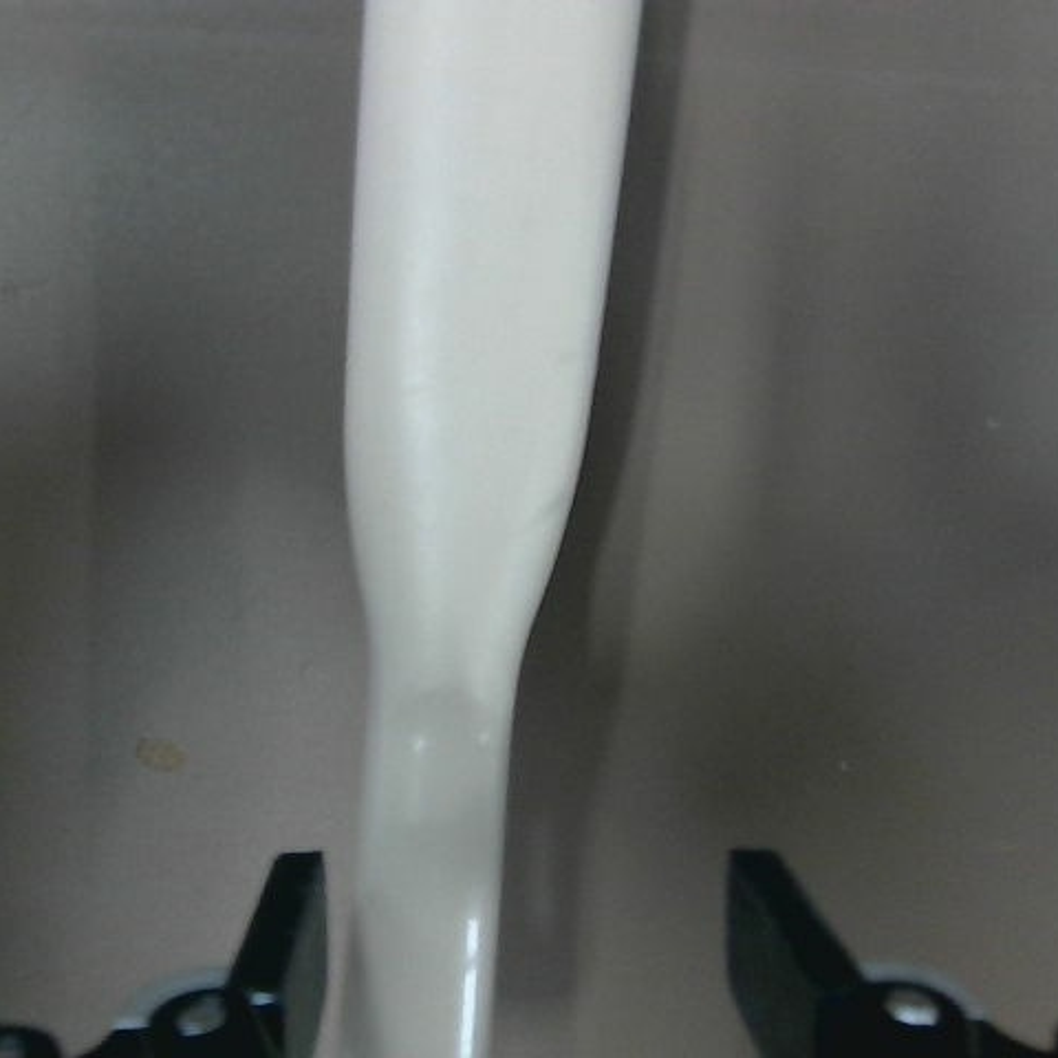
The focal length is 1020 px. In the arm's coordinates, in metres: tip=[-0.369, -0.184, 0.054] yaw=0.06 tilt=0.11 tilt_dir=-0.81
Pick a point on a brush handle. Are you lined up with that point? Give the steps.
Brush handle: pixel (494, 100)
Going straight down, the gripper lands at: (521, 830)
Error right in the image ≈ -0.004 m
Error up in the image ≈ 0.117 m
Image right, in the arm's axes = (cos(yaw), sin(yaw)) = (cos(0.06), sin(0.06)) = (0.998, 0.060)
Image up, in the arm's axes = (-sin(yaw), cos(yaw)) = (-0.060, 0.998)
Move = error right · image right + error up · image up = -0.004 · (0.998, 0.060) + 0.117 · (-0.060, 0.998) = (-0.011, 0.117) m
Goal = tip + move = (-0.369, -0.184) + (-0.011, 0.117) = (-0.380, -0.067) m
Length of the move = √((-0.011)² + 0.117²) = 0.118 m
Lined up (within 0.02 m)? 0.118 ≥ 0.02, so no
